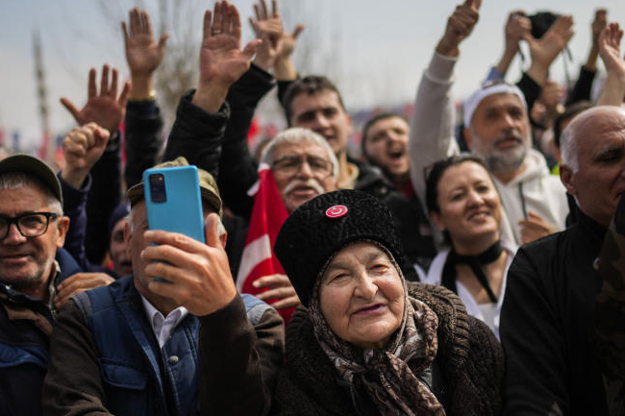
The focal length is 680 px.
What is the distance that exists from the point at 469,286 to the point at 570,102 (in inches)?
107

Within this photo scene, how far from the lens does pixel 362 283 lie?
216 centimetres

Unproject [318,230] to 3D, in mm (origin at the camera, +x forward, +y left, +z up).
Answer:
(2255, -21, -74)

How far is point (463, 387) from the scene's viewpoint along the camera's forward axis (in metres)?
2.15

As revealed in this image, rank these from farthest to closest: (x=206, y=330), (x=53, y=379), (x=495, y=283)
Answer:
(x=495, y=283) → (x=53, y=379) → (x=206, y=330)

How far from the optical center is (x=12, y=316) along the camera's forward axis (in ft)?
8.08

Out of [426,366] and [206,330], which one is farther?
[426,366]

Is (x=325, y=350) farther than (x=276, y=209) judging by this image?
No

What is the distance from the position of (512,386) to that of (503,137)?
2.41m

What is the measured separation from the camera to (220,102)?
3364 mm

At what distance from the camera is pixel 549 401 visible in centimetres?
216

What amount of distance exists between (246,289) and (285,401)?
3.88 feet

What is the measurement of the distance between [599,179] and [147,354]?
5.56ft

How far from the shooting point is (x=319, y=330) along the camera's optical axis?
2.24 m

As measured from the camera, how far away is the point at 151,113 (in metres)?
4.10

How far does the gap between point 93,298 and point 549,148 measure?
5.42 metres

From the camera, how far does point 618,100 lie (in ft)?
13.0

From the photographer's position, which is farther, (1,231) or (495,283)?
(495,283)

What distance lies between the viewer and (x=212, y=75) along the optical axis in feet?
11.1

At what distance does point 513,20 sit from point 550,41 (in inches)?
12.9

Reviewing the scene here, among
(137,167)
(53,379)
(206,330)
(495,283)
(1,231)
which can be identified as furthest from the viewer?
(137,167)

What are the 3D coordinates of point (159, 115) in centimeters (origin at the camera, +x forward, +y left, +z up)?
(417, 92, 55)

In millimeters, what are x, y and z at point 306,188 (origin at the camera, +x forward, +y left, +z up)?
(3598, 32, 100)
